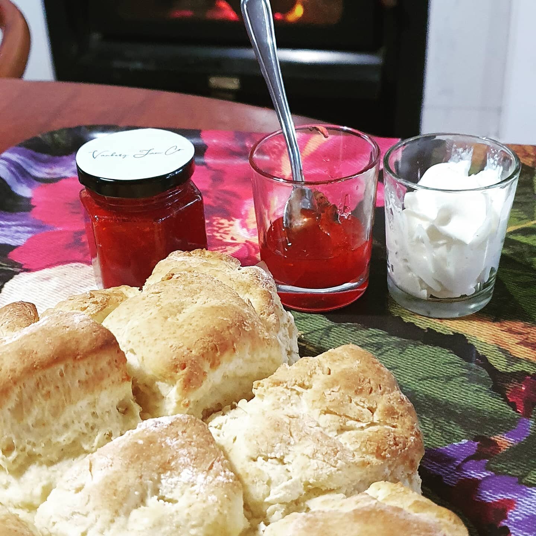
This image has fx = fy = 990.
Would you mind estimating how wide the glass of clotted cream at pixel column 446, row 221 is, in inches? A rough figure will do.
2 in.
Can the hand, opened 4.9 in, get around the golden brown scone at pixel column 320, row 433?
Yes.
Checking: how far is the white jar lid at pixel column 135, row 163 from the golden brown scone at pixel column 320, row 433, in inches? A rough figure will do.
8 in.
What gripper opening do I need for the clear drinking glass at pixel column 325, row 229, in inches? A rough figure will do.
2 in.
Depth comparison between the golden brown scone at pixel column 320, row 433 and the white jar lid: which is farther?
The white jar lid.
